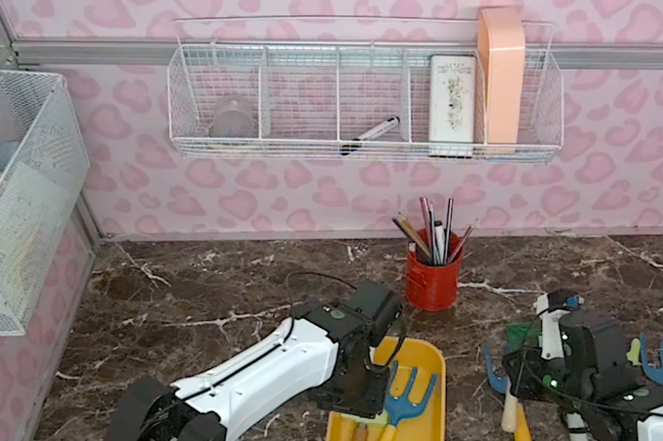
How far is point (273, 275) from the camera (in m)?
1.18
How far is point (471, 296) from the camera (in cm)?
114.2
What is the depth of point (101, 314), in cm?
112.6
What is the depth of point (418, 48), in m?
0.96
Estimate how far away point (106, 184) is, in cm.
118.5
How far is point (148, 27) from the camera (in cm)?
95.6
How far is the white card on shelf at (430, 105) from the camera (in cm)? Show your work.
Edge pixels: (430, 154), (431, 56)
Real span ≈ 14.4 cm
Span in the image = √((431 - 430)² + (154 - 56)²) = 98 px
Focal length ≈ 640 px
Depth = focal length × real span / span in the image = 640 × 14.4 / 98 = 94.0 cm
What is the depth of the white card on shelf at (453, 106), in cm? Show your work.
Edge pixels: (453, 56), (453, 155)
Real span ≈ 15.1 cm
Span in the image = 155 - 56 = 99 px
Depth = focal length × real span / span in the image = 640 × 15.1 / 99 = 97.6 cm
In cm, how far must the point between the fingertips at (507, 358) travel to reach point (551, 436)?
15.3
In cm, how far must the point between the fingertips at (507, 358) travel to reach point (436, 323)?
20.9
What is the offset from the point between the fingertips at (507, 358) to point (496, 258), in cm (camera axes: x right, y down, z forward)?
4.3, -15.7, 28.8
